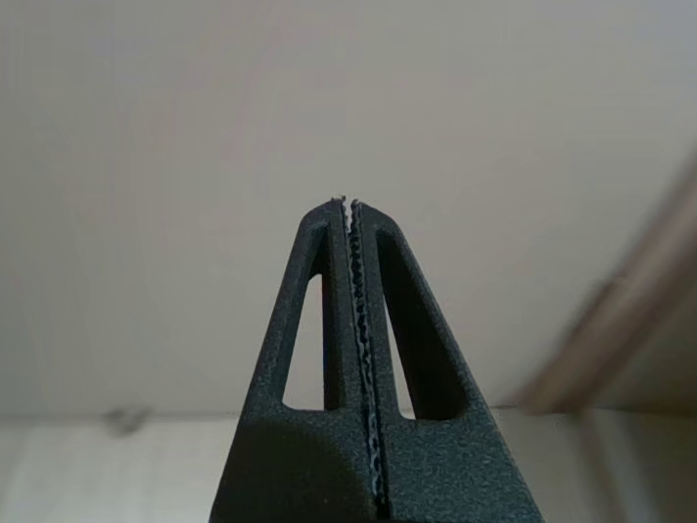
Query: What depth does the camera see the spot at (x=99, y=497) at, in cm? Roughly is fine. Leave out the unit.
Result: 83
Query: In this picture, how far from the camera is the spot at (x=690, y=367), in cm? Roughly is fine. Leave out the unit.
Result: 95
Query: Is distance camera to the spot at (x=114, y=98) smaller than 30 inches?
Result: yep
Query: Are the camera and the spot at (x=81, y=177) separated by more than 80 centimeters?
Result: nope
